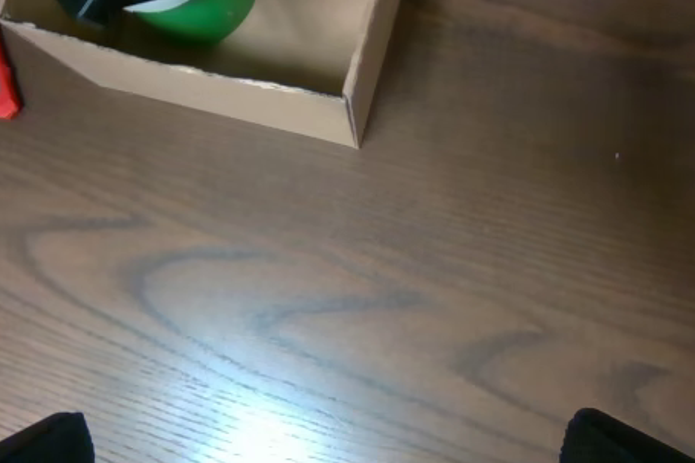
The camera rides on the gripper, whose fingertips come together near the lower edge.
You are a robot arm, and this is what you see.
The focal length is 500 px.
<question>In the gripper frame, how far must I translate up or down so I'm aligned with the green roll, in cm? Format: JSON Use signs: + is up.</question>
<answer>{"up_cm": 8.4}</answer>
<question>Tell me how much farther the gripper must advance to line up with the green roll. Answer in cm. Format: JSON</question>
<answer>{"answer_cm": 26.5}</answer>
<question>What left-right shift would put the TCP in line with the green roll, in cm? Format: JSON Count left as positive.</question>
<answer>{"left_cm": 8.1}</answer>
